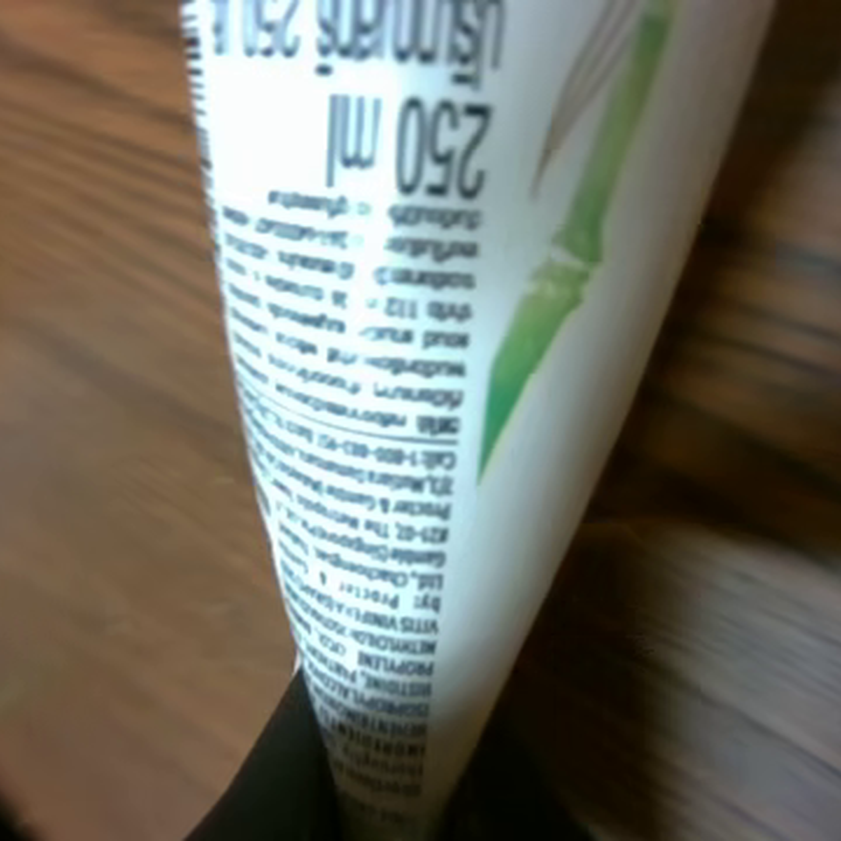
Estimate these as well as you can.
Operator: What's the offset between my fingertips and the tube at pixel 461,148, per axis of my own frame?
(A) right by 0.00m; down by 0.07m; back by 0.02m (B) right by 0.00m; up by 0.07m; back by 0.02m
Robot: B
